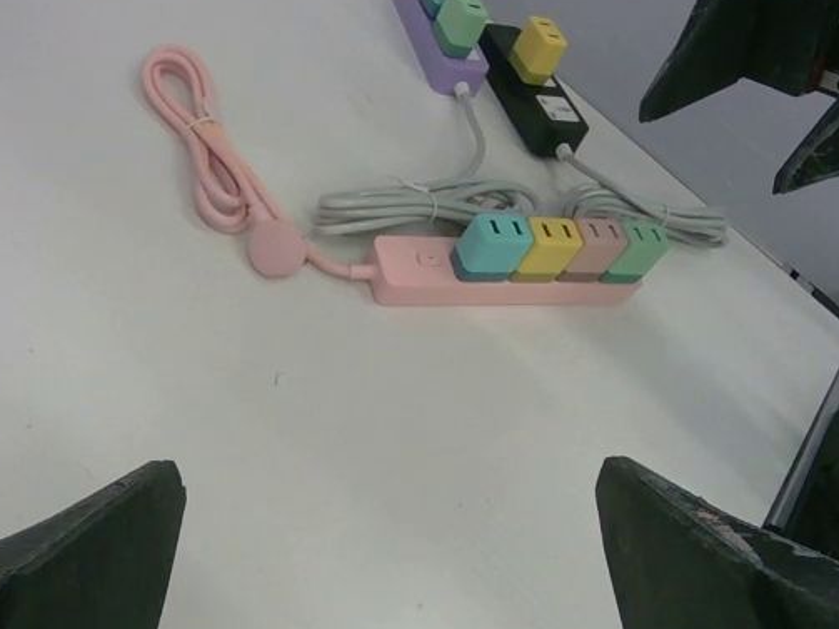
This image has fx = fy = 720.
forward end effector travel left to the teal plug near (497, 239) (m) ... 0.295
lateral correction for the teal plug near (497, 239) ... right
